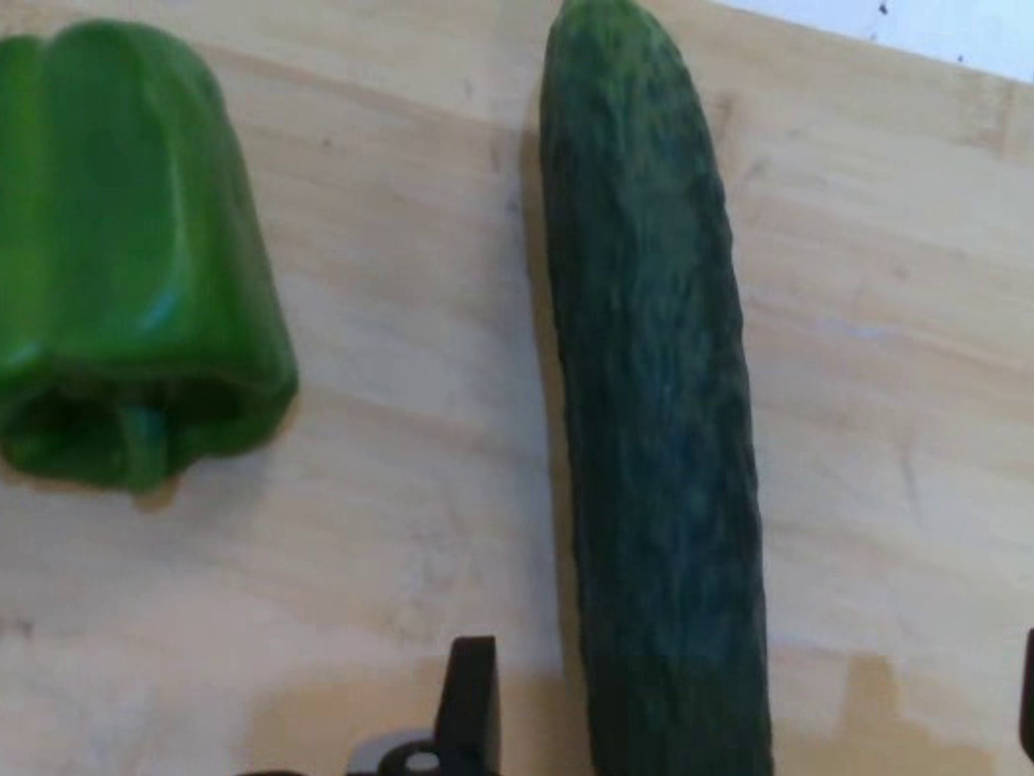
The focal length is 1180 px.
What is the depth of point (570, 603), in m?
0.267
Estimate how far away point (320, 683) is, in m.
0.264
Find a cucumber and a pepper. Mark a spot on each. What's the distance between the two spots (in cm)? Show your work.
Cucumber: at (662, 468), depth ≈ 22.8 cm
Pepper: at (84, 254), depth ≈ 21.8 cm
Difference in the image plane ≈ 11.4 cm
Depth difference = 22.8 − 21.8 = 1.0 cm
Distance = √(difference in the image plane² + depth difference²) = √(11.4² + 1.0²) = 11.4 cm
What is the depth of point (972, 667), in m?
0.263
